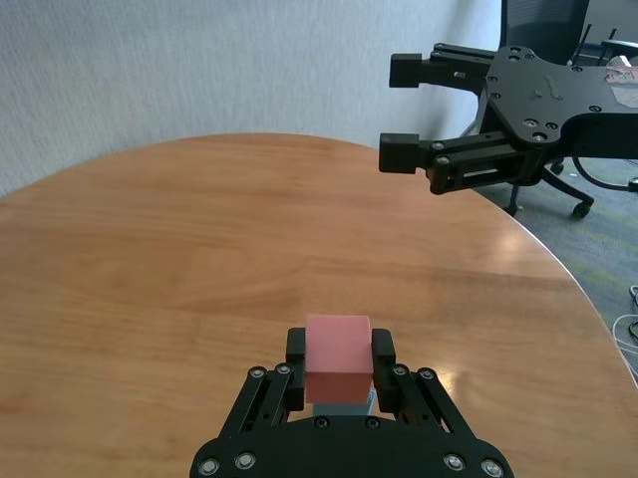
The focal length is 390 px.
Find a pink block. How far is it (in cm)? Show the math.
Location: (337, 339)
Opposite edges: (338, 316), (338, 402)
Span in the image = 402 - 316 = 86 px
Actual span ≈ 4.0 cm
Distance = focal length × actual span / span in the image = 390 × 4.0 / 86 = 18.1 cm
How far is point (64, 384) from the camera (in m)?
0.26
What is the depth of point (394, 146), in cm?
18.0
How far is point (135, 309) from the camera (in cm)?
30.7
